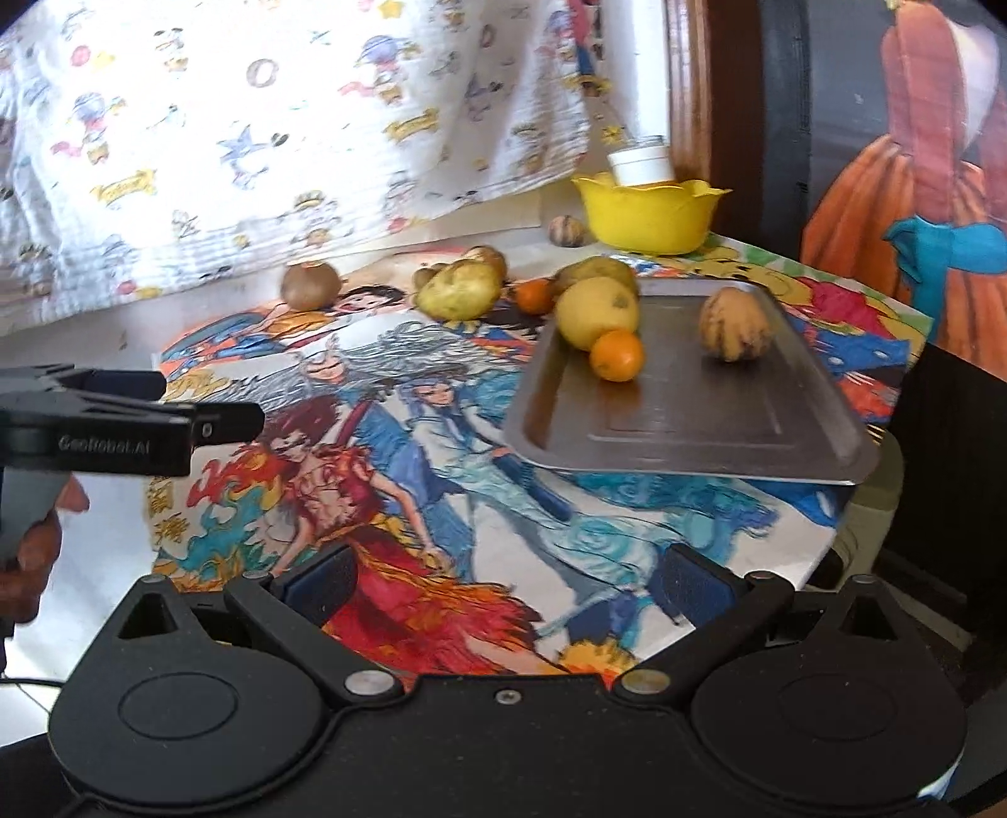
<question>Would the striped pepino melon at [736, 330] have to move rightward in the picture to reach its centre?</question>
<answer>No</answer>
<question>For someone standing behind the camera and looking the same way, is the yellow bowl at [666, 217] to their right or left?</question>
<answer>Right</answer>
